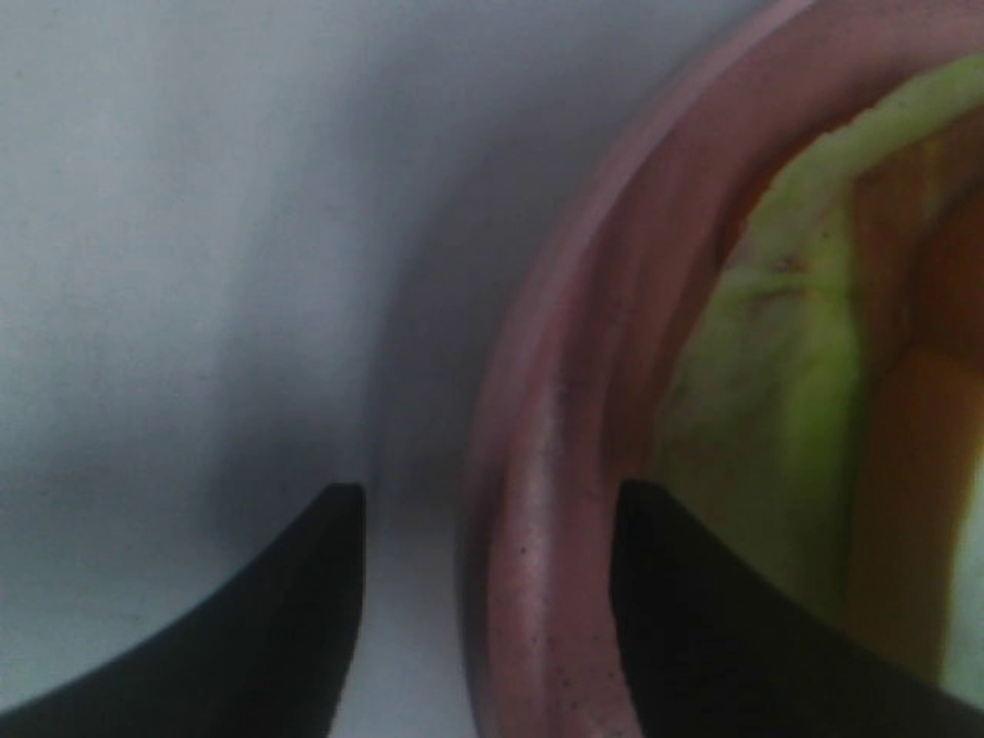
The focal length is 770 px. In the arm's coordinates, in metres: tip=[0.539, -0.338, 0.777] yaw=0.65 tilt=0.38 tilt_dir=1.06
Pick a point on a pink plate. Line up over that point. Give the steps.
Pink plate: at (554, 463)
Where the gripper would land: (454, 491)
Gap right in the picture ~ 0.016 m
Gap up in the picture ~ 0.006 m
Picture right, in the arm's axes = (cos(yaw), sin(yaw)) = (cos(0.65), sin(0.65)) = (0.796, 0.605)
Picture up, in the arm's axes = (-sin(yaw), cos(yaw)) = (-0.605, 0.796)
Move = gap right * picture right + gap up * picture up = 0.016 * (0.796, 0.605) + 0.006 * (-0.605, 0.796) = (0.009, 0.014) m
Target = tip + move = (0.539, -0.338) + (0.009, 0.014) = (0.548, -0.324) m
Length of the move = sqrt(0.009**2 + 0.014**2) = 0.017 m
Already lined up (within 0.02 m)? 0.017 < 0.02, so yes
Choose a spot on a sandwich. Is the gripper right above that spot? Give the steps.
Sandwich: at (800, 400)
Where the gripper would land: (454, 491)
Gap right in the picture ~ 0.054 m
Gap up in the picture ~ 0.019 m
Picture right, in the arm's axes = (cos(yaw), sin(yaw)) = (cos(0.65), sin(0.65)) = (0.796, 0.605)
Picture up, in the arm's axes = (-sin(yaw), cos(yaw)) = (-0.605, 0.796)
Move = gap right * picture right + gap up * picture up = 0.054 * (0.796, 0.605) + 0.019 * (-0.605, 0.796) = (0.031, 0.048) m
Target = tip + move = (0.539, -0.338) + (0.031, 0.048) = (0.570, -0.290) m
Length of the move = sqrt(0.031**2 + 0.048**2) = 0.057 m
Lined up (within 0.02 m)? 0.057 >= 0.02, so no
